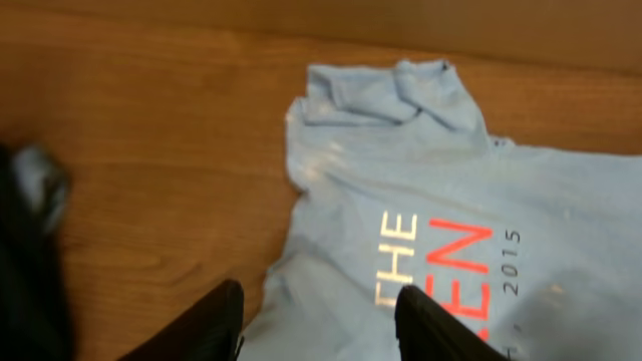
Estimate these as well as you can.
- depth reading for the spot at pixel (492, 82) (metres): 0.353
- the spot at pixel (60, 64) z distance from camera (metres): 0.355
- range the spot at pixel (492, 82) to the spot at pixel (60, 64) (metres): 0.473
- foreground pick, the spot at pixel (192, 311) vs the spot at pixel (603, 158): spot at pixel (192, 311)
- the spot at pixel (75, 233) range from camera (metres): 0.304
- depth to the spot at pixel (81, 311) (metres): 0.285
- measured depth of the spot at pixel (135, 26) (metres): 0.369
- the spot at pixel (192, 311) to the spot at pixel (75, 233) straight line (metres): 0.310
